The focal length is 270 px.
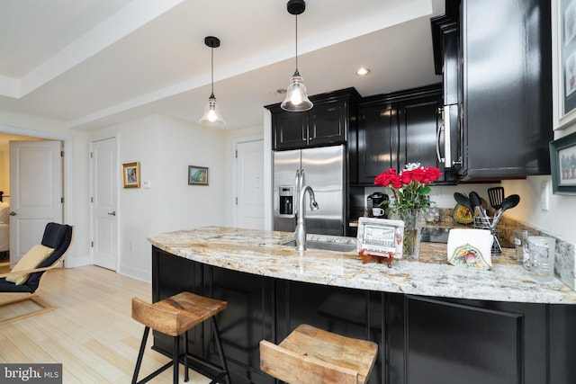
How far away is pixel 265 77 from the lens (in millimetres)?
2627

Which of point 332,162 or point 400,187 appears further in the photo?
point 332,162

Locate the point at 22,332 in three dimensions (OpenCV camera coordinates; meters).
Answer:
(-2.36, 1.25, 2.43)

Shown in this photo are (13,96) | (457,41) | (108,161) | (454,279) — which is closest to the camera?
(454,279)

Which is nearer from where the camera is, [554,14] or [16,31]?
[554,14]

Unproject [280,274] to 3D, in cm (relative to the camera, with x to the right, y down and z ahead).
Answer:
(-3, 35, 117)

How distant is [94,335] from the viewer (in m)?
2.38

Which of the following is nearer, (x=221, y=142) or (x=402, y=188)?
(x=402, y=188)

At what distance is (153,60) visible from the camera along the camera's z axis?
246 cm

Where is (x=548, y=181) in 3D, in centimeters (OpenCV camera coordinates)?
(122, -5, 128)

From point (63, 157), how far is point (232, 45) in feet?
13.0

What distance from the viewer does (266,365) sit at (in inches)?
36.6

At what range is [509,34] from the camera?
1250mm

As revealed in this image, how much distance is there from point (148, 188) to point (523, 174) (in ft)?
13.1

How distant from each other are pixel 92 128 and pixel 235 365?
15.1 ft

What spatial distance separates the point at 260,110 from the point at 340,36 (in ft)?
5.94

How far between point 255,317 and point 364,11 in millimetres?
2070

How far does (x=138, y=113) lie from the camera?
3.78 m

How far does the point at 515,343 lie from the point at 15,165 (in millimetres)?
6350

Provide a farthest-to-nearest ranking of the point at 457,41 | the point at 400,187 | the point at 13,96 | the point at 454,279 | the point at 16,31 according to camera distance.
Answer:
the point at 13,96 → the point at 16,31 → the point at 457,41 → the point at 400,187 → the point at 454,279

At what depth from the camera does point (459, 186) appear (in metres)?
3.15

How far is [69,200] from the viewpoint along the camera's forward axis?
4492 mm

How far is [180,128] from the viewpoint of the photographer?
4.05 meters
